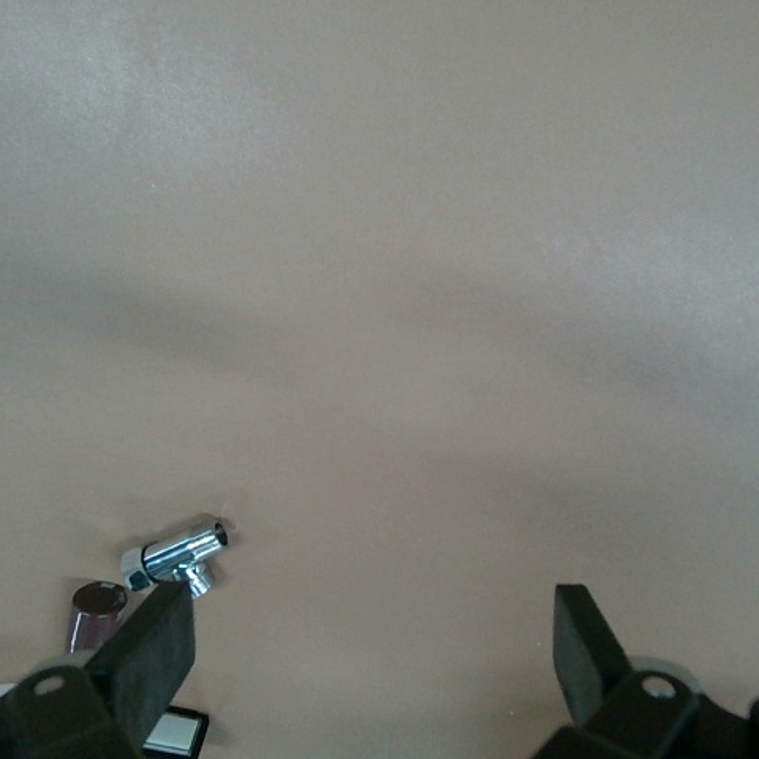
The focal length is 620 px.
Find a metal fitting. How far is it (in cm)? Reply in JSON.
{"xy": [176, 560], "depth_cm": 34.5}
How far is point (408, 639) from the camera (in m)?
0.39
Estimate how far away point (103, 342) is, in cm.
32.7
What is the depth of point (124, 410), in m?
0.34
